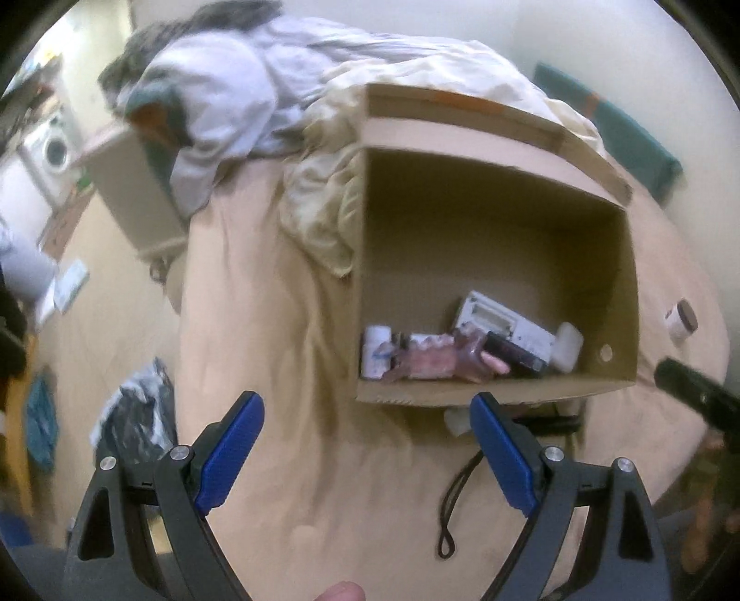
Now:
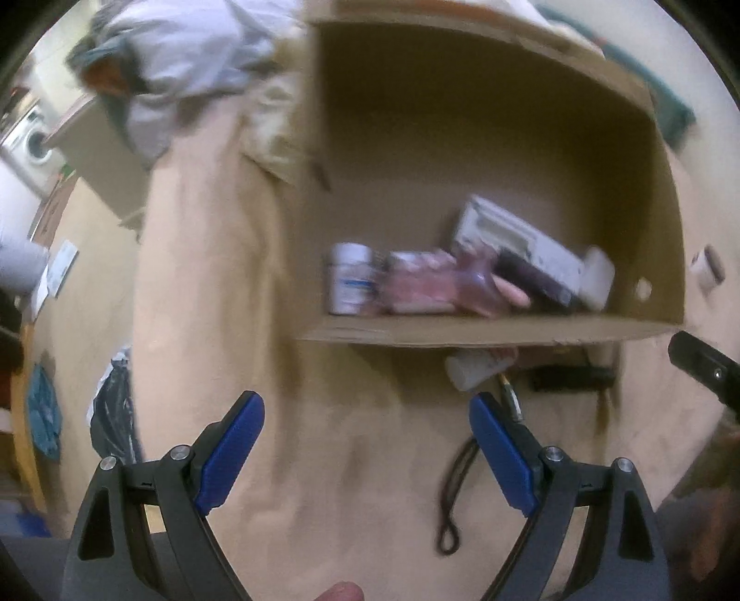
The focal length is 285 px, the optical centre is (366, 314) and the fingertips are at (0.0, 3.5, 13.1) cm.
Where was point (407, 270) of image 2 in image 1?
[419, 349]
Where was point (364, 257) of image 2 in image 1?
[388, 338]
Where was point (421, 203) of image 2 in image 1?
[431, 294]
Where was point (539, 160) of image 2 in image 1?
[526, 253]
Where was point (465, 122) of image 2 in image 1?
[469, 222]
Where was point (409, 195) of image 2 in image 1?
[422, 288]
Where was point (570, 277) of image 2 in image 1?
[542, 349]
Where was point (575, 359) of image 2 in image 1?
[546, 412]
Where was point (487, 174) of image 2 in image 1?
[484, 266]
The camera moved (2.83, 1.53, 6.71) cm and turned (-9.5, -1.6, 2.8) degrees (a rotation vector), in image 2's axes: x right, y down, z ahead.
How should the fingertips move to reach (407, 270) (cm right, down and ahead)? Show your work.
In image 1: (419, 349)
Lens distortion: small
With the camera's turn undone = (419, 349) rotated by (9.5, 1.6, -2.8) degrees = (427, 299)
Parallax in y = 299 - 270 = 29 px
Pixels from centre = 299 - 314 = -15 px
Depth = (focal length × move down - pixels from centre × move ahead) / parallax = (285 × 1.53 - (-15) × 6.71) / 29 = (436.05 - (-100.65)) / 29 = 536.7 / 29 = 18.5 cm
Right of the camera = (x - centre x) × depth / focal length = (407 - 366) × 18.5 / 285 = 2.7 cm
Down from the camera = (y - centre y) × depth / focal length = (270 - 314) × 18.5 / 285 = -2.9 cm
From the fingertips = (right, down, depth) - fingertips = (2.7, -2.9, 18.5) - (0.0, 3.5, 13.1) = (2.7, -6.4, 5.4) cm
Between the fingers? no
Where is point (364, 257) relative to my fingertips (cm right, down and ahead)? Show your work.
In image 1: (388, 338)
Lens distortion: small
With the camera's turn undone = (388, 338) rotated by (9.5, 1.6, -2.8) degrees = (396, 289)
Parallax in x = 396 - 364 = 32 px
Pixels from centre = 396 - 366 = 30 px
Depth = (focal length × move right - pixels from centre × move ahead) / parallax = (285 × 2.83 - 30 × 6.71) / 32 = (806.55 - 201.3) / 32 = 605.25 / 32 = 18.9 cm
Right of the camera = (x - centre x) × depth / focal length = (364 - 366) × 18.9 / 285 = -0.1 cm
Down from the camera = (y - centre y) × depth / focal length = (257 - 314) × 18.9 / 285 = -3.8 cm
From the fingertips = (right, down, depth) - fingertips = (-0.1, -3.8, 18.9) - (0.0, 3.5, 13.1) = (-0.1, -7.3, 5.8) cm
Between the fingers? no
